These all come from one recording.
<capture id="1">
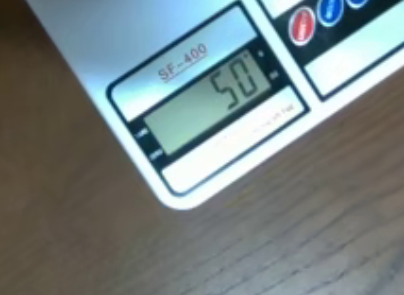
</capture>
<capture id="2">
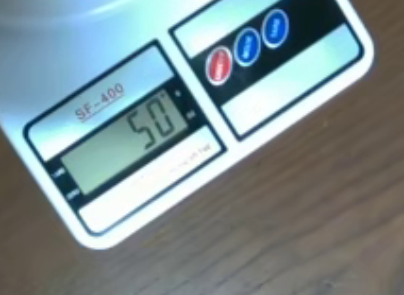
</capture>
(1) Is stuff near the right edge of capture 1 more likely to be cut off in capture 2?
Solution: No.
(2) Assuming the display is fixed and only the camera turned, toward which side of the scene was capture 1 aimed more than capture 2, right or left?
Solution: Left.
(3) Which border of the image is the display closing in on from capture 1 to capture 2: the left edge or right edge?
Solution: Left edge.
